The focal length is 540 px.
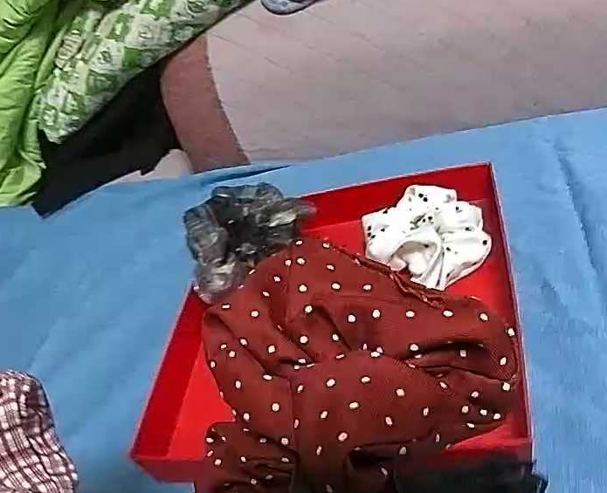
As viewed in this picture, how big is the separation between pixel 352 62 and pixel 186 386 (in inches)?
14.22

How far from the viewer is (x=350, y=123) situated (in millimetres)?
572

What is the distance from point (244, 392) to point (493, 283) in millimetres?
266

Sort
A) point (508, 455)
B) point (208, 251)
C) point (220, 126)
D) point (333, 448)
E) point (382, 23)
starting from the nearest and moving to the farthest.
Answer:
point (333, 448), point (508, 455), point (208, 251), point (382, 23), point (220, 126)

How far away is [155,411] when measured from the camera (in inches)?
13.07

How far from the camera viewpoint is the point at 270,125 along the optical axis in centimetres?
59.3

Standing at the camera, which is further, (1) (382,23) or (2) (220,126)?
(2) (220,126)

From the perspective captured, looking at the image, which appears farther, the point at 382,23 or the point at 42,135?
the point at 42,135

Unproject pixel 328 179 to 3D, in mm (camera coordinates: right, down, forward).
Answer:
(25, -68, 541)

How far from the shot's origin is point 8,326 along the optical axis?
1.751 feet

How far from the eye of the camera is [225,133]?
613 mm

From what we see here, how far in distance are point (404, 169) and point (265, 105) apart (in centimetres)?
18.0

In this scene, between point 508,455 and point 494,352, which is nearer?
point 494,352

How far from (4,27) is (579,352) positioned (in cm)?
74.3

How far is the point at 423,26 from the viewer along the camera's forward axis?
503mm

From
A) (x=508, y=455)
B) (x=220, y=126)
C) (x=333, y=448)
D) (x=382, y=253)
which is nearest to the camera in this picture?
(x=333, y=448)

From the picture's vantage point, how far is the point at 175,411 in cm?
35.1

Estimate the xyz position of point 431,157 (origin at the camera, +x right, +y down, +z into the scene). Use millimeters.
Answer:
(122, -88, 505)

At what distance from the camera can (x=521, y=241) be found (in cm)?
36.6

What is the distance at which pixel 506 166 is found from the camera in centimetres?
44.5

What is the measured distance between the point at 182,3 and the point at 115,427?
0.447m

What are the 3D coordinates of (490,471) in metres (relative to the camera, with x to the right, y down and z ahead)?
(0.081, 0.096, 0.208)

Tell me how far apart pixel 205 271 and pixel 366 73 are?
0.929ft
